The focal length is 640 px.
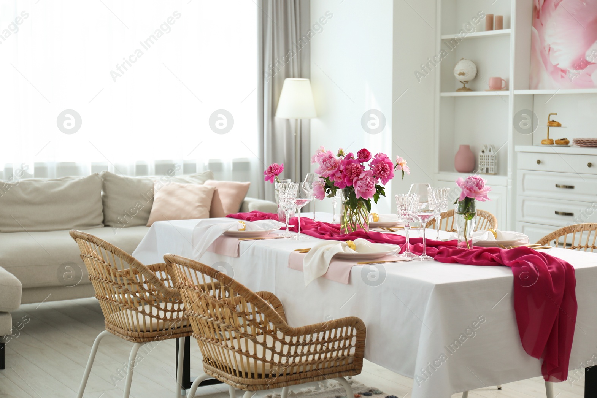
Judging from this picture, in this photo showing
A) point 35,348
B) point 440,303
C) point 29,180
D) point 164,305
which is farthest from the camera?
point 29,180

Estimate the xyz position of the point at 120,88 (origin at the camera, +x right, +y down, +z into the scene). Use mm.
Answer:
(-1397, -869, 4997)

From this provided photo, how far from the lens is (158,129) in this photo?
205 inches

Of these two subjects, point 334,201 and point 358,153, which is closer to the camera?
point 358,153

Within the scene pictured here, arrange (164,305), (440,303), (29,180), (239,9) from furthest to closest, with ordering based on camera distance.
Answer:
(239,9), (29,180), (164,305), (440,303)

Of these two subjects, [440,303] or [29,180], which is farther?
[29,180]

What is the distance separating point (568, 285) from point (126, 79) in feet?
13.2

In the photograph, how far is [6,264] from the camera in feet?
12.2

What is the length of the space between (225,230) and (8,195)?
2.39m

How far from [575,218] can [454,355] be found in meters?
2.61

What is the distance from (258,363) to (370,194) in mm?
789

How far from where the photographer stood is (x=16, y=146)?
4.66m

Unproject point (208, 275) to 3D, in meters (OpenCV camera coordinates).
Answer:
(-0.25, 0.21, 1.74)

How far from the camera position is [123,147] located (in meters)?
5.06

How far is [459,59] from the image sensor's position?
5176 millimetres

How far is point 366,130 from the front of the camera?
5.12m

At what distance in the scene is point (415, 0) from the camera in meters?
4.87

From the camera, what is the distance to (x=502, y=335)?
177 centimetres

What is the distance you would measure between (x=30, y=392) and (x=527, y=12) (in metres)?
3.93

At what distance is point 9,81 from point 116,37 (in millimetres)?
872

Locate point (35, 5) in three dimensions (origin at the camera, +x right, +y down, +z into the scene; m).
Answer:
(-1.92, -1.41, 4.65)

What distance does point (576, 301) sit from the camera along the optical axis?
6.08 feet

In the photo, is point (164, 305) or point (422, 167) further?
point (422, 167)
